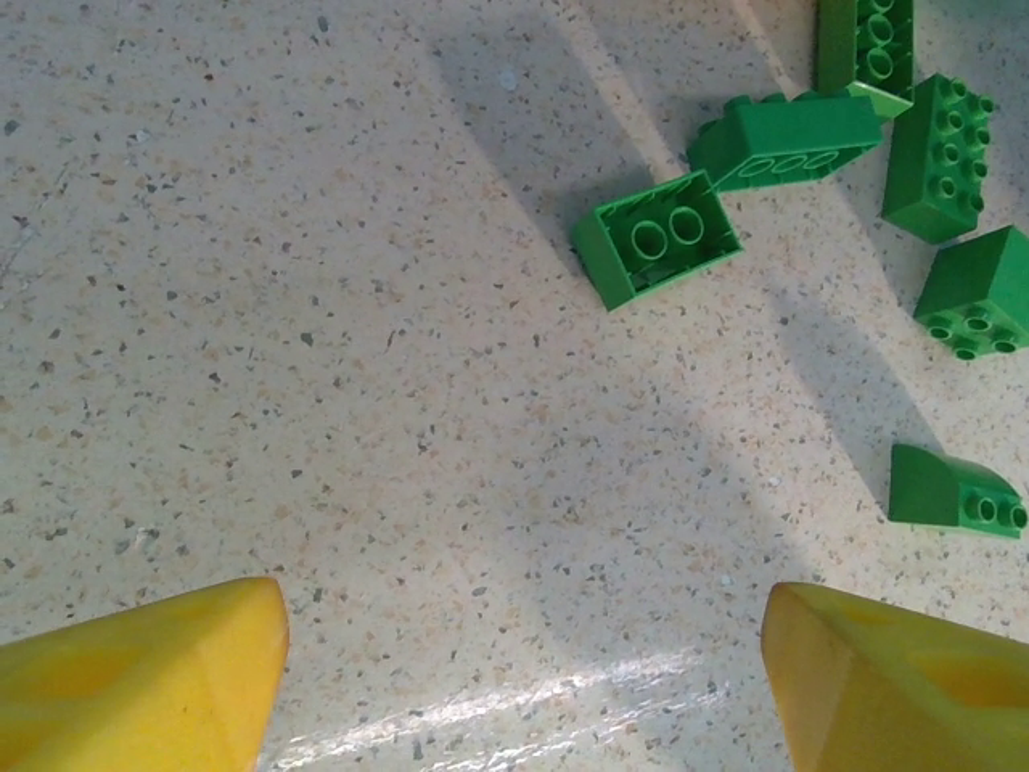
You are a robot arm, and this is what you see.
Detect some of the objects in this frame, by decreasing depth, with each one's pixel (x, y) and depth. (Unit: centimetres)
- green toy brick: [938, 166]; 25.6 cm
- green toy brick: [865, 47]; 25.5 cm
- green toy brick: [973, 299]; 24.2 cm
- green toy brick: [926, 488]; 23.4 cm
- green toy brick: [774, 140]; 21.4 cm
- green toy brick: [631, 248]; 20.4 cm

